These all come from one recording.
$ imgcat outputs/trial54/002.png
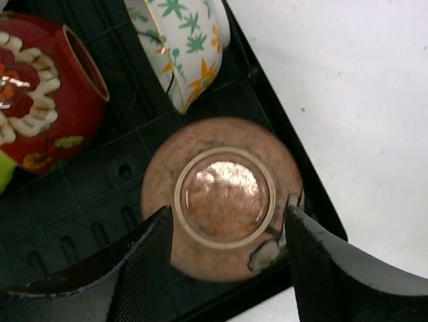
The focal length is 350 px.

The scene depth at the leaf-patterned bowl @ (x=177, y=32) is 219 millimeters.
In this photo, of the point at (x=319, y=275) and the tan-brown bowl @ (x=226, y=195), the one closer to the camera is the point at (x=319, y=275).
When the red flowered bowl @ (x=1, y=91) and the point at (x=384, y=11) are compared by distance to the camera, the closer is the red flowered bowl @ (x=1, y=91).
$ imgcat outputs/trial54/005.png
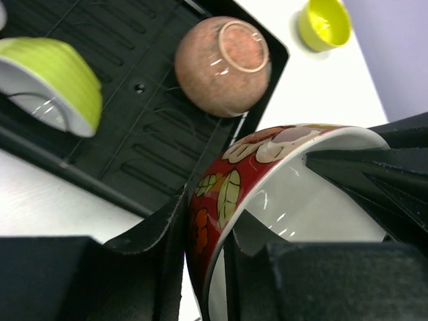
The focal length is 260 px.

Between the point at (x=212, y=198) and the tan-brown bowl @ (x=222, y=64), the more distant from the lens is the tan-brown bowl @ (x=222, y=64).
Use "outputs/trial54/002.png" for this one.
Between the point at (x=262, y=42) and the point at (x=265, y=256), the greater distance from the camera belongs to the point at (x=262, y=42).
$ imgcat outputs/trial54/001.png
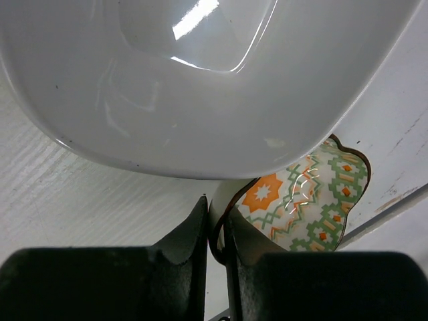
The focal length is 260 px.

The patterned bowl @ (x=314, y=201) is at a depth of 172 millimeters.
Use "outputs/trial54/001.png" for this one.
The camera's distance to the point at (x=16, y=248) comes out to 144 millimeters.
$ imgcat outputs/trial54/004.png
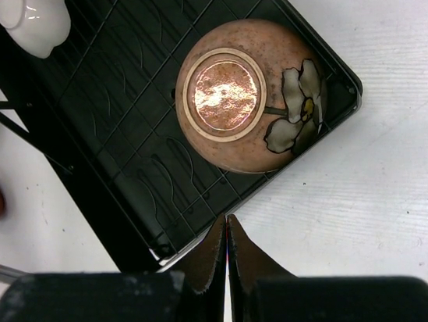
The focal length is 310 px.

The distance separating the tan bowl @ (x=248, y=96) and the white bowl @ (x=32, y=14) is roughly 284 millimeters.
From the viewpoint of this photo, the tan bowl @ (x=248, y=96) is 214 millimeters away.
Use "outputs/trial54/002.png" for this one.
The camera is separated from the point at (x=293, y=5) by 373 millimeters.
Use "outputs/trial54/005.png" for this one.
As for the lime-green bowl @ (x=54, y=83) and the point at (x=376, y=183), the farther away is the lime-green bowl @ (x=54, y=83).
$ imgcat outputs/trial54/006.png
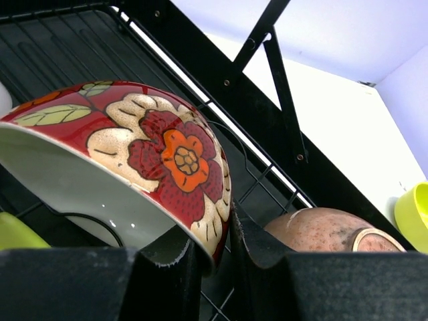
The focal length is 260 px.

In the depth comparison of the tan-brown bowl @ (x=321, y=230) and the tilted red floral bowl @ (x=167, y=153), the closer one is the tilted red floral bowl.
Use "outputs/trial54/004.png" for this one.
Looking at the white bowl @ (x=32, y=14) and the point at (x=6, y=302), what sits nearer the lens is the point at (x=6, y=302).
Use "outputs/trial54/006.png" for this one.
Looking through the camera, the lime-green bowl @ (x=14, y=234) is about 96 millimeters away.
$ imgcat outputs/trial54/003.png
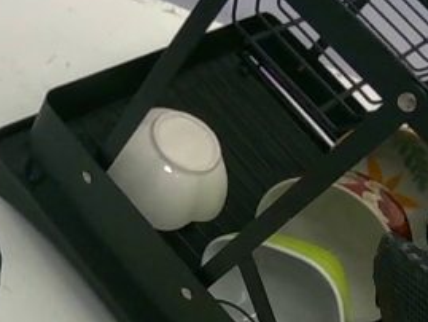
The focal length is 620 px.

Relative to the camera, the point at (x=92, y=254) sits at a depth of 410 millimeters.
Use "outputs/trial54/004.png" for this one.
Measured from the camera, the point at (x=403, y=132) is 276 millimeters away.
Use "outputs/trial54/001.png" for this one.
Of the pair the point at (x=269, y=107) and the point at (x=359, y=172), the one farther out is the point at (x=359, y=172).
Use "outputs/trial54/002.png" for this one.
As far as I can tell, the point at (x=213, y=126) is 254 millimeters from the camera.
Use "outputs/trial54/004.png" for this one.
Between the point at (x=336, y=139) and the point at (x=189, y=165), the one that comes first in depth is the point at (x=336, y=139).
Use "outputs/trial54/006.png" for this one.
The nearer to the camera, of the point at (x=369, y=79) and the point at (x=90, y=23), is the point at (x=90, y=23).
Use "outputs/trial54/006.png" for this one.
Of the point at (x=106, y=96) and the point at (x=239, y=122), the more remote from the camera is the point at (x=239, y=122).
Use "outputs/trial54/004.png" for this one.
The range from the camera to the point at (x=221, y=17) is 317 millimeters.
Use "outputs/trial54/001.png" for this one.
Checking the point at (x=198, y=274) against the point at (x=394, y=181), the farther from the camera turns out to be the point at (x=394, y=181).
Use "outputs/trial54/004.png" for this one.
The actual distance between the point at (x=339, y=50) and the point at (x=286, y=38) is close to 102 millimeters.
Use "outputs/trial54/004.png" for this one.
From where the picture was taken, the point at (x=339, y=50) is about 292 millimeters away.
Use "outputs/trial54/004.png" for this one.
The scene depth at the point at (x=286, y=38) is 219 millimeters.
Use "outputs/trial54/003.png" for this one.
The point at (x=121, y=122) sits 383 millimeters from the camera.
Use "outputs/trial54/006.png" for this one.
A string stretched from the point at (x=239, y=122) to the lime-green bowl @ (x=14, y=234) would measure 201 millimeters.
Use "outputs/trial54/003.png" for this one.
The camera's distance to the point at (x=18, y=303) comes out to 412 millimeters.
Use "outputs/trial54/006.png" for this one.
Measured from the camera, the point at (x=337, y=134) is 445 millimeters away.
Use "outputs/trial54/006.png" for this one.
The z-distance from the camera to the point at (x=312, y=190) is 248 millimeters.
